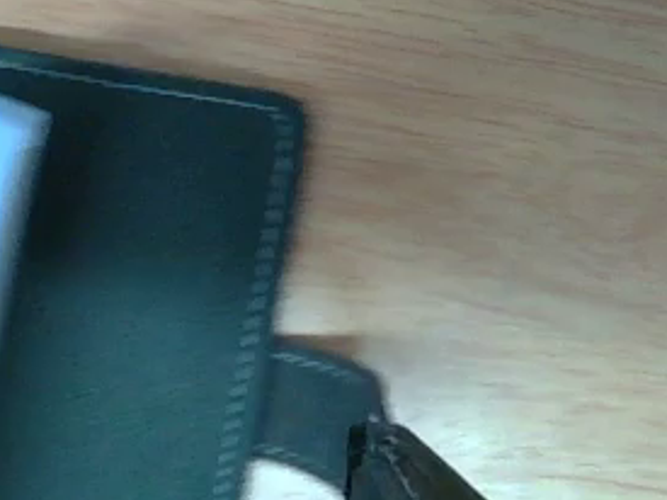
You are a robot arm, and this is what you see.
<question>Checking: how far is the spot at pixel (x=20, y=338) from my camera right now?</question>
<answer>164 mm.</answer>
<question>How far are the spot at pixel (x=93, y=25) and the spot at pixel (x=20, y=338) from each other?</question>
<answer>Somewhere around 56 mm.</answer>
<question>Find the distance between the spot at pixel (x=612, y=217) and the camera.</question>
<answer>It's 165 mm away.</answer>
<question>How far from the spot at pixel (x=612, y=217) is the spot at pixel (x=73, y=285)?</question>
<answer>Roughly 90 mm.</answer>
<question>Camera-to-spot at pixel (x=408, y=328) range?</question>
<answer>Maybe 168 mm.</answer>
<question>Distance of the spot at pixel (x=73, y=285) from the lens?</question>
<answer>The depth is 162 mm.</answer>
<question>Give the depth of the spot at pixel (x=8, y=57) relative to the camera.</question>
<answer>Estimated at 155 mm.</answer>
